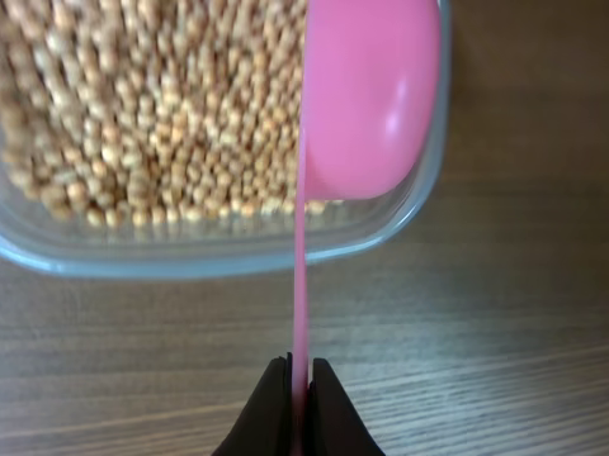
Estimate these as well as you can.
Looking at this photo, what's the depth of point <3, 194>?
0.122m
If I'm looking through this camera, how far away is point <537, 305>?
0.271m
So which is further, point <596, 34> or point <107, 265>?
Point <596, 34>
